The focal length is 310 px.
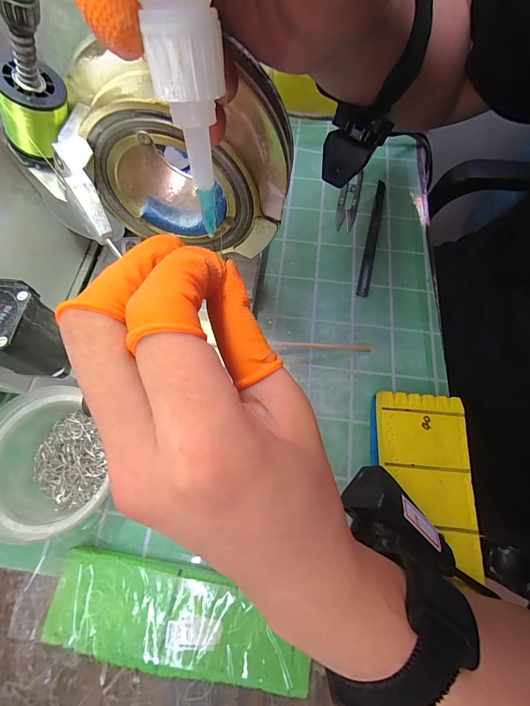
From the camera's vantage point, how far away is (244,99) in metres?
0.14

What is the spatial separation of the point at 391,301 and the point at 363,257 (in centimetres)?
5.8

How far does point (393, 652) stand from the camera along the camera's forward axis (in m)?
0.12

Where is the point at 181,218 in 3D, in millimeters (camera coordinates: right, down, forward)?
(-53, -85, 197)

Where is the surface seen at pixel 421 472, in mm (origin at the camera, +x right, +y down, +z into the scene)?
(117, 90, 232)

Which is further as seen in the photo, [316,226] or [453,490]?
[316,226]

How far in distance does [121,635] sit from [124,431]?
0.21m

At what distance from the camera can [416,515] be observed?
0.608 feet

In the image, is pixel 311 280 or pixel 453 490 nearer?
pixel 453 490

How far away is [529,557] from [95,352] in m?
0.38

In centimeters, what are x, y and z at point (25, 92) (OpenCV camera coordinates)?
(-10.2, -11.1, 13.3)

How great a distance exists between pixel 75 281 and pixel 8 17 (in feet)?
0.70

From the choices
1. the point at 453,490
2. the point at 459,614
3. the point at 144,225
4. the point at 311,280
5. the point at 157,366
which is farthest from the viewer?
the point at 311,280

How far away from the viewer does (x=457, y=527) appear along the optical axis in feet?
0.72

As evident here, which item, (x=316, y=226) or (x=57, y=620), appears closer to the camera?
(x=57, y=620)

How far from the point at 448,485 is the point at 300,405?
0.595 feet

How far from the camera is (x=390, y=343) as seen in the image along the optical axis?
0.30 meters

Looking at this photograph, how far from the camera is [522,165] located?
422 millimetres

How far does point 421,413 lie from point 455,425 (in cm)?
2.7

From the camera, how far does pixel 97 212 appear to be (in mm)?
143

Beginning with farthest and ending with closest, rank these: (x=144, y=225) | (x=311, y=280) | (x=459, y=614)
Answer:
(x=311, y=280)
(x=144, y=225)
(x=459, y=614)

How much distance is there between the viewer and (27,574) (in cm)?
23.1

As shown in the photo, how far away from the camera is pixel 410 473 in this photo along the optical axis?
0.23 metres
